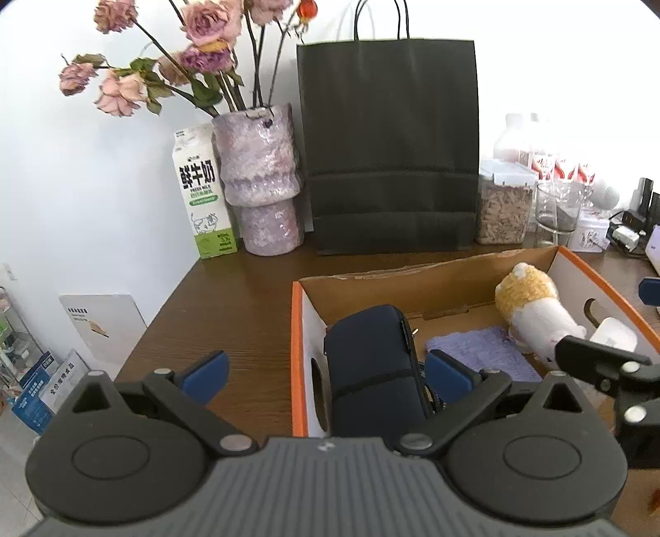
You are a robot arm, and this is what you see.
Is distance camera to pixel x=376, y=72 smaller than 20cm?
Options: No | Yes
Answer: No
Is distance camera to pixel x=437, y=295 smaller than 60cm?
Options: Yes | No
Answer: Yes
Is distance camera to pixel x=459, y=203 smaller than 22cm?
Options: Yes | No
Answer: No
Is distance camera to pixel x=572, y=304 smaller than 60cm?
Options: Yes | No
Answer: Yes
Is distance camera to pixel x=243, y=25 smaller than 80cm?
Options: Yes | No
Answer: Yes
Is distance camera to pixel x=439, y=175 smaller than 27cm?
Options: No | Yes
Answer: No
